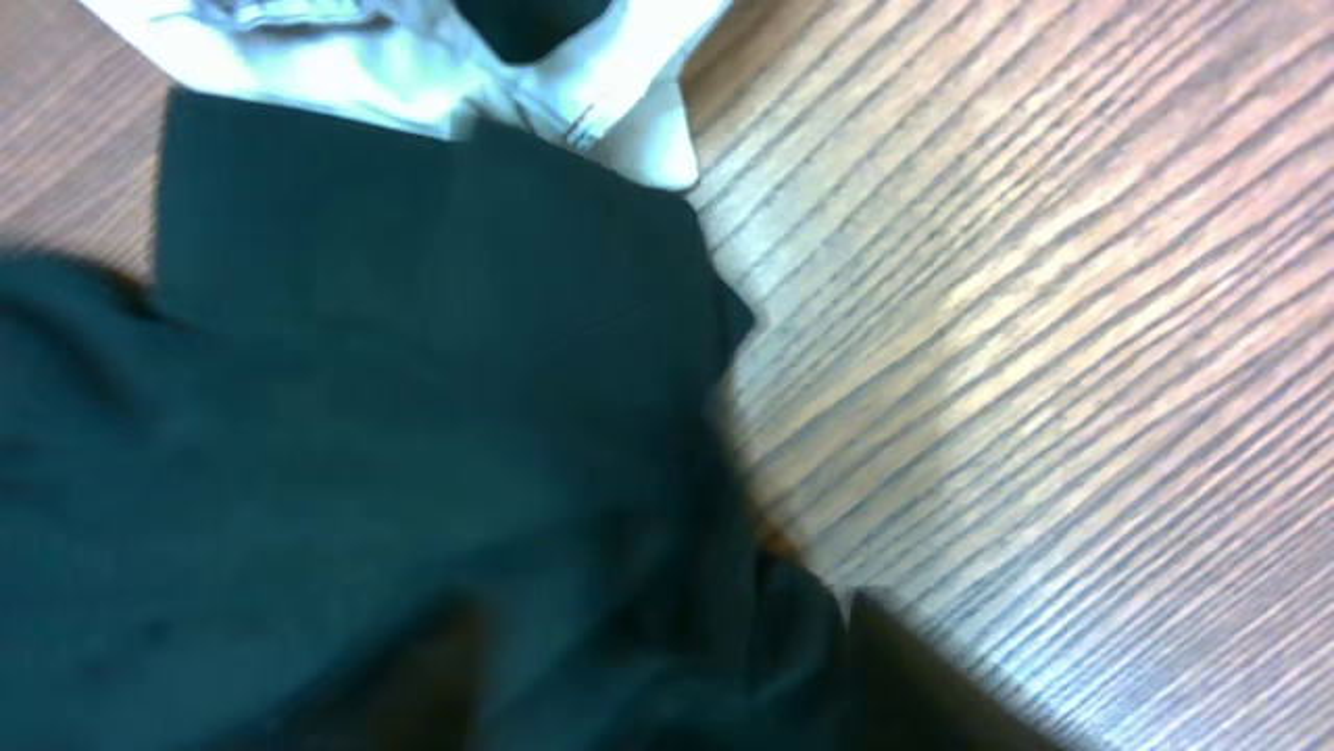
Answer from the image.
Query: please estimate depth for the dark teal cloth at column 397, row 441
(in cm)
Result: approx. 20.3cm
